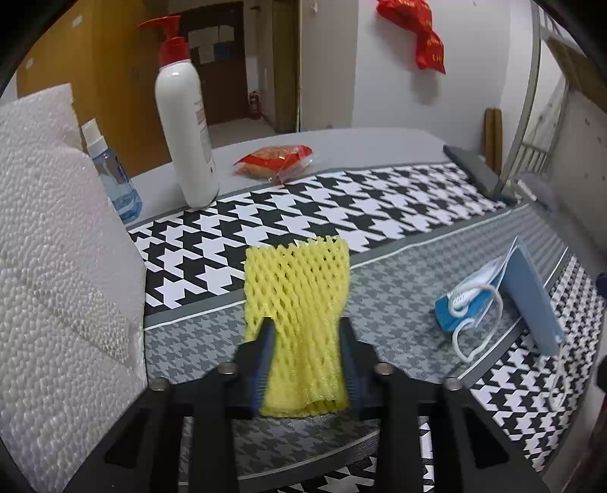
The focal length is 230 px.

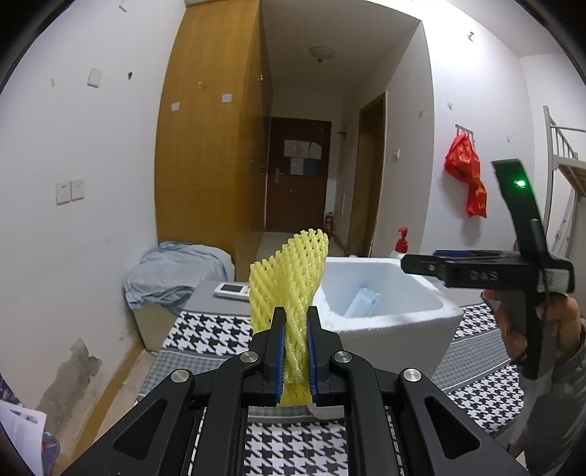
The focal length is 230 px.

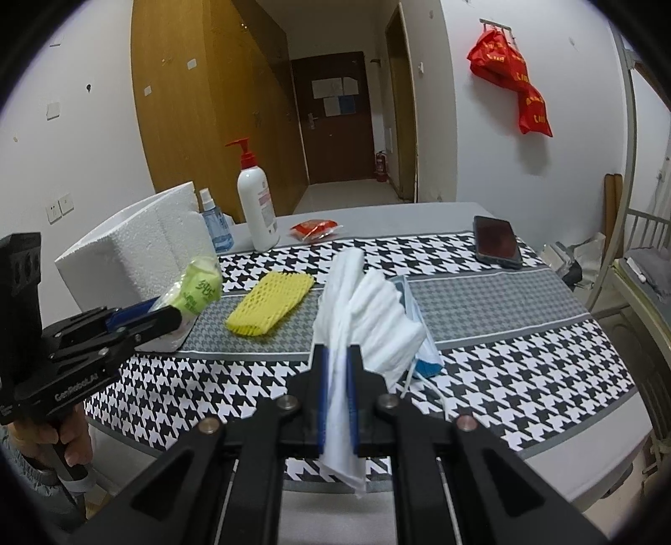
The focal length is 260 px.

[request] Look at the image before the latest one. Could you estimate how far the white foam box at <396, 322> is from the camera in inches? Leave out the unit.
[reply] 7.3
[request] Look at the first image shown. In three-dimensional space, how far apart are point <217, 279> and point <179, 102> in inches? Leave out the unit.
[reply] 5.8
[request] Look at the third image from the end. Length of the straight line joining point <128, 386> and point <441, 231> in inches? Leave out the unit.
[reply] 10.2
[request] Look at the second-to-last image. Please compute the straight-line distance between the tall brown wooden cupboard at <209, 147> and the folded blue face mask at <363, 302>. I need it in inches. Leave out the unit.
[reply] 52.1
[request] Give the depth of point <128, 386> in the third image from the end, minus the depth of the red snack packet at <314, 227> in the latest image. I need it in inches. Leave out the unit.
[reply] -13.7
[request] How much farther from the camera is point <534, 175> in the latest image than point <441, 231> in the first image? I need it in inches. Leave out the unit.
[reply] 34.3
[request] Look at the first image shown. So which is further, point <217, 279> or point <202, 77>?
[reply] point <202, 77>
